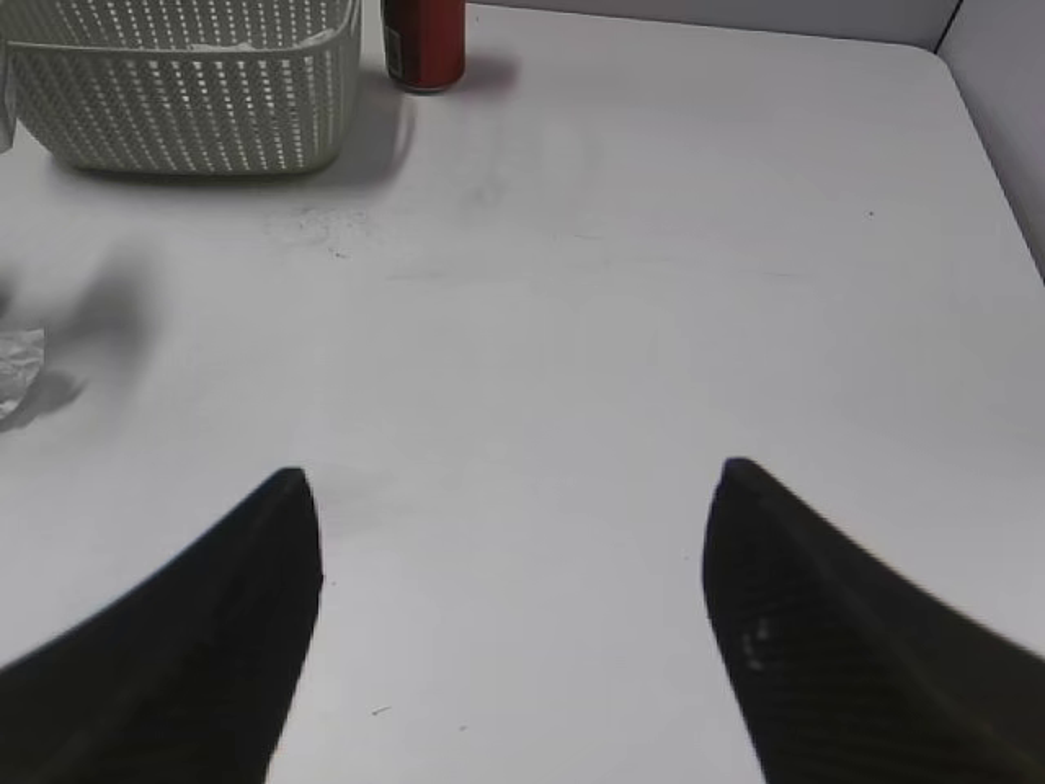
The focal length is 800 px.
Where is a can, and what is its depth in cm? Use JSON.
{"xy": [423, 43], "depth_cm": 52.2}
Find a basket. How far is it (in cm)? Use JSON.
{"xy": [182, 97], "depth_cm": 42.2}
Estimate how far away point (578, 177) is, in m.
0.505
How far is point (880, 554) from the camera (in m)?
0.345
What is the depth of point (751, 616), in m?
0.104
